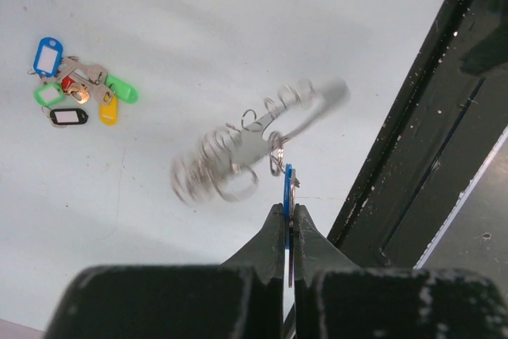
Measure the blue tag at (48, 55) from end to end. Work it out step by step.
Real size ≈ 4.6 cm
Edge pixels: (43, 75), (54, 39)
Apparent size = √((54 - 43)² + (75 - 39)²) = 38 px
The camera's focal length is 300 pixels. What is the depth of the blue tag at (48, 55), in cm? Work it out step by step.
Depth = focal length · real size / apparent size = 300 · 4.6 / 38 = 36.3 cm
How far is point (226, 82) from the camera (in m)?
0.38
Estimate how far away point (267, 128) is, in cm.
39.8
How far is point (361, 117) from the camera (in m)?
0.39
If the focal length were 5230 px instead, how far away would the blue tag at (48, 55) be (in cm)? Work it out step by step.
Depth = focal length · real size / apparent size = 5230 · 4.6 / 38 = 633.1 cm
